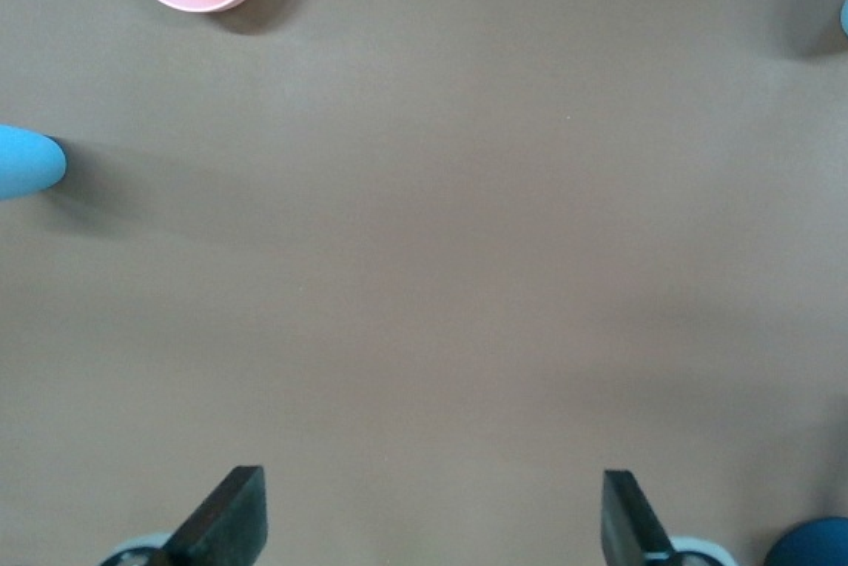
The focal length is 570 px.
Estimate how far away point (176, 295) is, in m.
0.638
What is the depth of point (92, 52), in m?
0.582
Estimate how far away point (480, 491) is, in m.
0.674
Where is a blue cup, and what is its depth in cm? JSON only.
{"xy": [31, 157], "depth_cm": 55.7}
